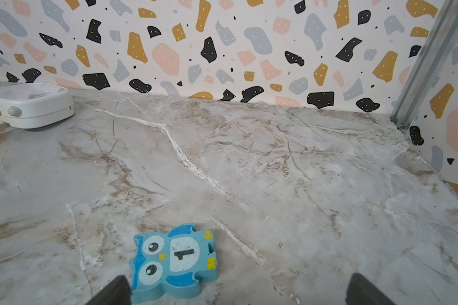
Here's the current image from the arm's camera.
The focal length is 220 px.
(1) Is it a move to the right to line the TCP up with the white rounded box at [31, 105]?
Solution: no
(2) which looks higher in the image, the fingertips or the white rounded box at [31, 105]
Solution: the white rounded box at [31, 105]
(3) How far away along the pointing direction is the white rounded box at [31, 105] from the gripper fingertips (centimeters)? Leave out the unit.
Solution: 25.5
